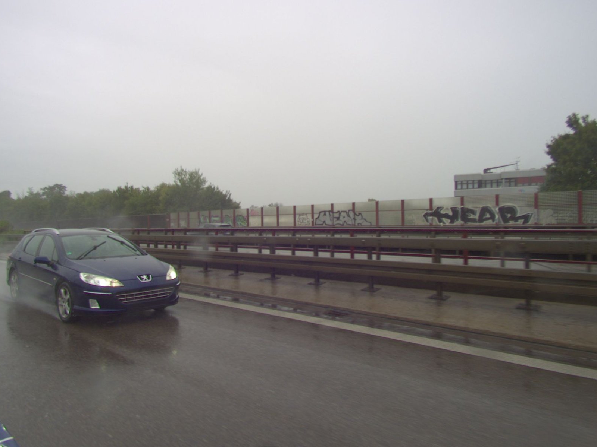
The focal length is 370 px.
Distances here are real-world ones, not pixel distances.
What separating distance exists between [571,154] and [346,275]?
22.3 meters

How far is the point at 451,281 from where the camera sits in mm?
6373

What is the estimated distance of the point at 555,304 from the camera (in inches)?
241

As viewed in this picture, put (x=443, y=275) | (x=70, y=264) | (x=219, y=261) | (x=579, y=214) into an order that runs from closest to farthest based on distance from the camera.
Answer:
(x=443, y=275)
(x=70, y=264)
(x=219, y=261)
(x=579, y=214)

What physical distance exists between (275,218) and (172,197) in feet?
59.6

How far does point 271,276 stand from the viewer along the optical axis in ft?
30.6

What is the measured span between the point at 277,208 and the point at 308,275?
2582 cm

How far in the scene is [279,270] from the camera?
9773 millimetres

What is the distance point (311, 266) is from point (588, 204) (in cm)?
2072

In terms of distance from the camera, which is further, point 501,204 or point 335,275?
point 501,204

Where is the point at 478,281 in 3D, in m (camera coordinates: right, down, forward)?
(2.83, 0.90, 6.12)

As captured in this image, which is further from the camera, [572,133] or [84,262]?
[572,133]

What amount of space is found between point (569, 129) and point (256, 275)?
24752mm

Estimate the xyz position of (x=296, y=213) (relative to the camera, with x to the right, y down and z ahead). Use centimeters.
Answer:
(-22, -88, 3360)

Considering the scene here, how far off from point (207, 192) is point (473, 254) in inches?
1775

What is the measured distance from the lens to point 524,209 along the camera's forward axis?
23.4 m

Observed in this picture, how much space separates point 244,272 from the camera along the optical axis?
34.2 feet

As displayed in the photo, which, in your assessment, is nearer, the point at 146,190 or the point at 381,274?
the point at 381,274

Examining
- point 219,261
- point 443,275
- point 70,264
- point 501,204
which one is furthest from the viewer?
point 501,204

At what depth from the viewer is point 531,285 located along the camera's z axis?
5708 mm

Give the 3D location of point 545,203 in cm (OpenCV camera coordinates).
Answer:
(1428, -116, 2279)

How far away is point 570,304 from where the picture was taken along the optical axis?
6.08m

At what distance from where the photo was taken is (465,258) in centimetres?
727
